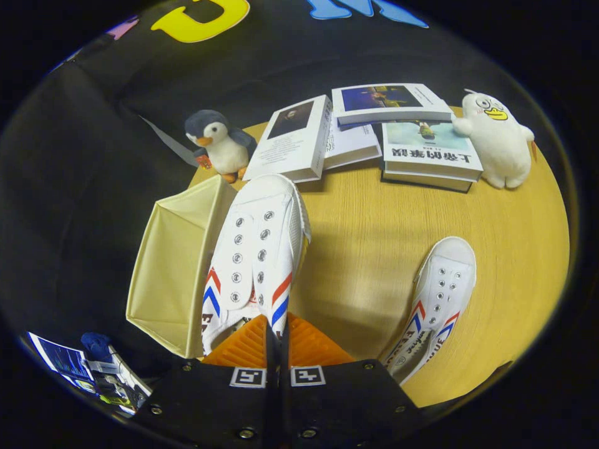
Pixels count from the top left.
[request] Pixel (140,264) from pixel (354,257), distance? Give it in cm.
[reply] about 37.6 centimetres
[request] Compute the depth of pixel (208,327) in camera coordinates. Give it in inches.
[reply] about 5.0 inches
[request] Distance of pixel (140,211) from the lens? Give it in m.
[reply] about 0.771 metres
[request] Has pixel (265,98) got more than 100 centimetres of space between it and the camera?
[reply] nope
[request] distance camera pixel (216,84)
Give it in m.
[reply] about 0.519 metres
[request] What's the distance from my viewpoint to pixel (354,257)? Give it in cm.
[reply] about 31.7 centimetres
